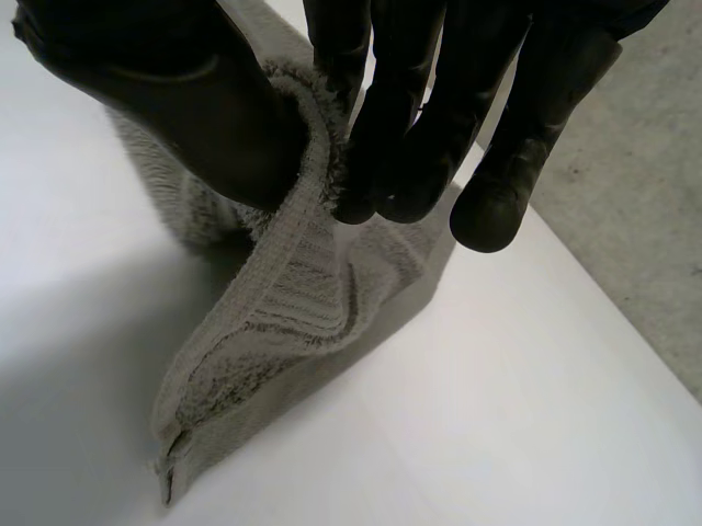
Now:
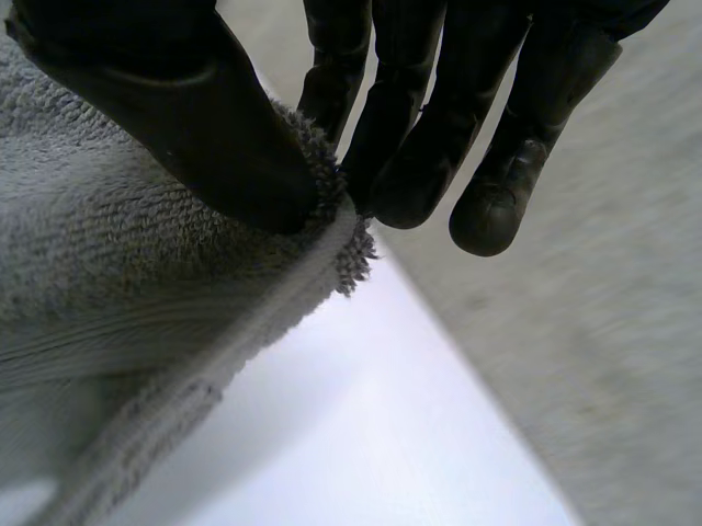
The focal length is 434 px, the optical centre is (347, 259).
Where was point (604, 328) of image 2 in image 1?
out of view
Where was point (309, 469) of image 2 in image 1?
[457, 287]
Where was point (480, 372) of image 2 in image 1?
[574, 246]
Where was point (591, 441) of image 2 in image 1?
[699, 303]
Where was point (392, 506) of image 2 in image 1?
[531, 333]
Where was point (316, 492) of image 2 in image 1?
[468, 306]
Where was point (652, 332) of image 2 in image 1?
out of view
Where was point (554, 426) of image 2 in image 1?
[656, 293]
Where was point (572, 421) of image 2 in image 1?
[677, 285]
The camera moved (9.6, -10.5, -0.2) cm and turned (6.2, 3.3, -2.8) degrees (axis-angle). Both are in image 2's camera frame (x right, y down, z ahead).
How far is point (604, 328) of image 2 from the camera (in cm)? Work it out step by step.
Same point in image 1: out of view, so can't triangulate
Depth by eye ≈ 56.4 cm
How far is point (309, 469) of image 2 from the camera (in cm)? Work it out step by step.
Same point in image 1: (457, 287)
Lens distortion: small
With the camera's turn undone = (457, 287) rotated by (-6.2, -3.3, 2.8) degrees = (429, 339)
Shift in y = 339 − 469 = -130 px
Pixels from centre = 339 − 259 = 80 px
Depth = (focal length × move down − pixels from centre × move ahead) / shift = (434 × (-10.5) − 80 × (-0.2)) / (-130) = (-4557 − (-16)) / (-130) = -4541 / (-130) = 34.9 cm
